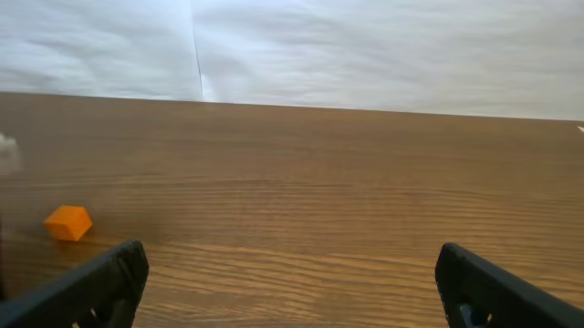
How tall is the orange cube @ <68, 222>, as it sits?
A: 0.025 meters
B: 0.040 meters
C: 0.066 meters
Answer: A: 0.025 meters
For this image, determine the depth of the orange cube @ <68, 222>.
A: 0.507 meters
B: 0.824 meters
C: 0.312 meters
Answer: C: 0.312 meters
